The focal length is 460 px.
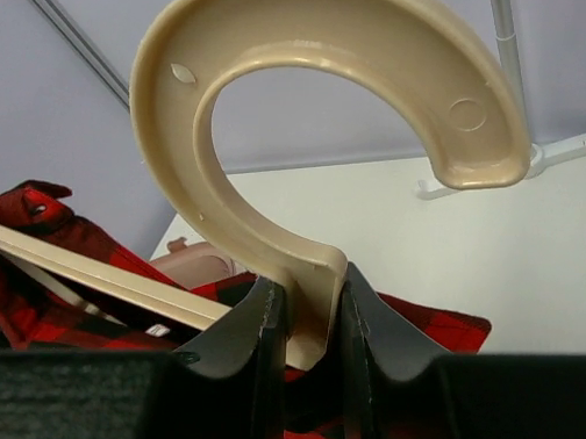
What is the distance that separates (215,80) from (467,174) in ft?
0.179

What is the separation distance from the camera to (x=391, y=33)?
0.073 metres

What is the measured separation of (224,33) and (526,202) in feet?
2.392

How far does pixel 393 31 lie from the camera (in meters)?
0.072

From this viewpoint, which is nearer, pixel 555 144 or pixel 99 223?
pixel 555 144

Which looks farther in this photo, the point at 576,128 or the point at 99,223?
the point at 99,223

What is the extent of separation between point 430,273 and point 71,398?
713 mm

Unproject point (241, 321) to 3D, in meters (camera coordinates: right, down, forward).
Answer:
(-0.011, 0.022, 0.099)

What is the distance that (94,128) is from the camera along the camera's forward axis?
3.262 ft

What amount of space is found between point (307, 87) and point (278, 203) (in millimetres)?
259

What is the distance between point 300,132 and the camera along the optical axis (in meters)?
0.968

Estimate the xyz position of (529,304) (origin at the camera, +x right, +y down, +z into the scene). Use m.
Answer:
(0.321, 0.116, 0.599)

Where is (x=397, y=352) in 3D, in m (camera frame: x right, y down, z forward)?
(0.018, 0.024, 0.080)

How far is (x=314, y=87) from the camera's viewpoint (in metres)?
0.851

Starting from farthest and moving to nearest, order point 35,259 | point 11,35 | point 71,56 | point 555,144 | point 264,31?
1. point 71,56
2. point 11,35
3. point 555,144
4. point 35,259
5. point 264,31

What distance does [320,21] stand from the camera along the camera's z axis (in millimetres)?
74

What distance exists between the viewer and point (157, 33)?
0.080 m

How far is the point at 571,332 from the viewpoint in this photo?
21.78 inches

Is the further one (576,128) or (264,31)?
(576,128)

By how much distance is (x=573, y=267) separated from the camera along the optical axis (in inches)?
23.70

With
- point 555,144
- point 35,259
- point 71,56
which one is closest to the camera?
point 35,259
